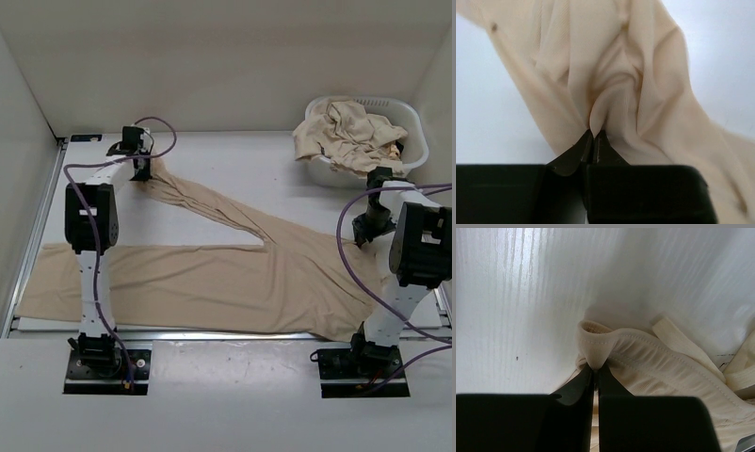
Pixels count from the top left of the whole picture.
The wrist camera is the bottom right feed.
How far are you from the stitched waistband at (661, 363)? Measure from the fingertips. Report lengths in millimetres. ~51 mm
